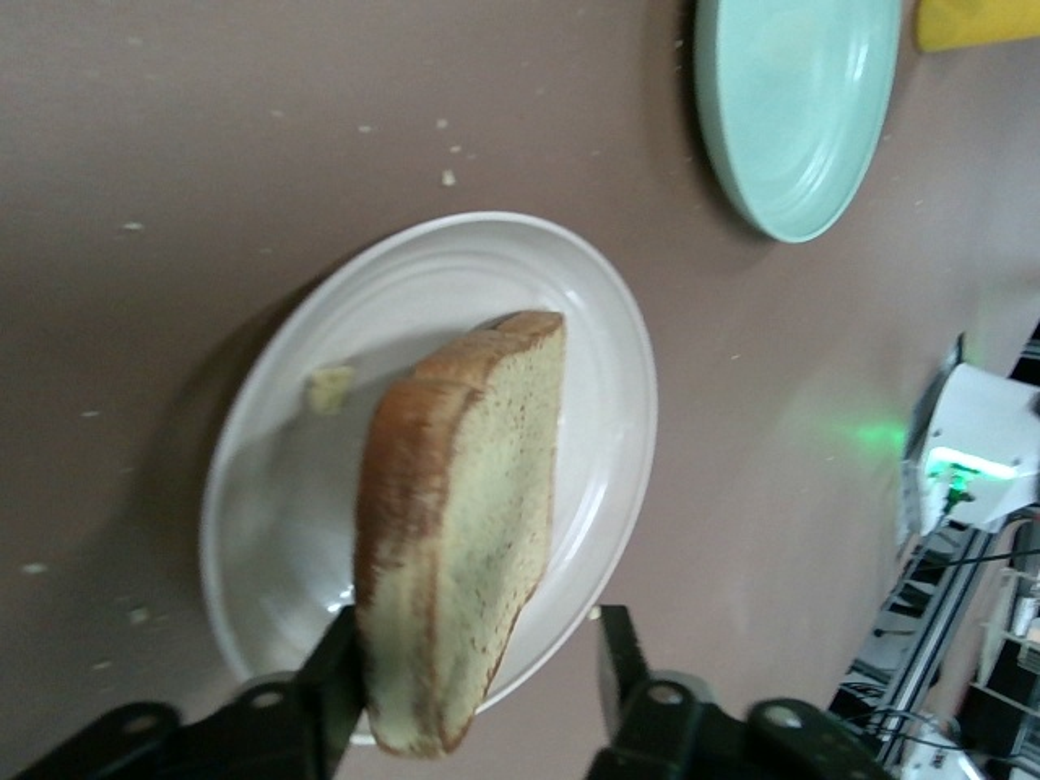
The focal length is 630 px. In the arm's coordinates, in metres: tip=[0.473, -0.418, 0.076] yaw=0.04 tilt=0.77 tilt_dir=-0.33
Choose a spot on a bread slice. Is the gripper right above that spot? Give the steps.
Bread slice: at (460, 450)
Spot straight below the gripper: (470, 622)
Offset right in the image ≈ -0.006 m
Offset up in the image ≈ 0.055 m
Image right, in the arm's axes = (cos(yaw), sin(yaw)) = (cos(0.04), sin(0.04)) = (0.999, 0.040)
Image up, in the arm's axes = (-sin(yaw), cos(yaw)) = (-0.040, 0.999)
Move = offset right × image right + offset up × image up = -0.006 × (0.999, 0.040) + 0.055 × (-0.040, 0.999) = (-0.008, 0.055) m
Goal = tip + move = (0.473, -0.418) + (-0.008, 0.055) = (0.465, -0.363) m
Distance to move = √((-0.008)² + 0.055²) = 0.056 m
Lined up (within 0.02 m)? 0.056 ≥ 0.02, so no
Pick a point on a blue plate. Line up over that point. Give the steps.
Blue plate: at (792, 77)
Spot straight below the gripper: (470, 622)
Offset right in the image ≈ 0.295 m
Offset up in the image ≈ 0.162 m
Image right, in the arm's axes = (cos(yaw), sin(yaw)) = (cos(0.04), sin(0.04)) = (0.999, 0.040)
Image up, in the arm's axes = (-sin(yaw), cos(yaw)) = (-0.040, 0.999)
Move = offset right × image right + offset up × image up = 0.295 × (0.999, 0.040) + 0.162 × (-0.040, 0.999) = (0.288, 0.174) m
Goal = tip + move = (0.473, -0.418) + (0.288, 0.174) = (0.761, -0.244) m
Distance to move = √(0.288² + 0.174²) = 0.336 m
Lined up before moving (within 0.02 m)? 0.336 ≥ 0.02, so no
